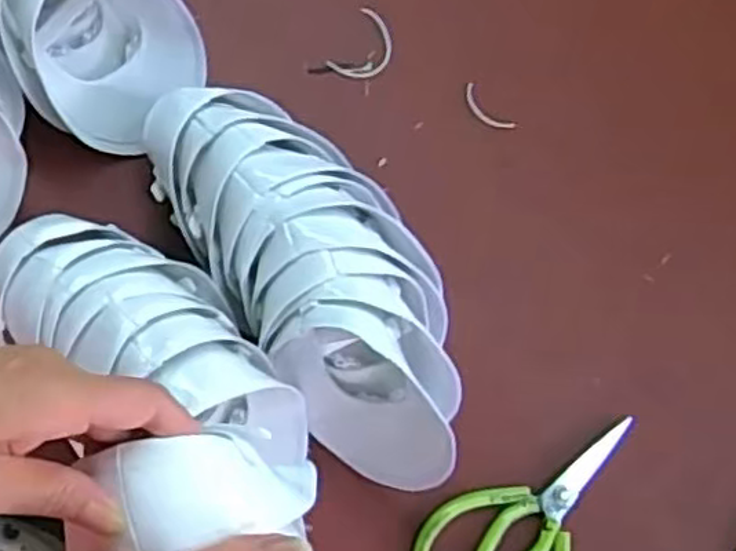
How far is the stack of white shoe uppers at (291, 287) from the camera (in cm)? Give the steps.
Edges: (182, 88), (443, 483)
True size ≈ 31.4 cm
Apparent size = √((443 - 182)² + (483 - 88)²) = 473 px
Focal length ≈ 890 px
Distance = focal length · true size / apparent size = 890 · 31.4 / 473 = 59.1 cm
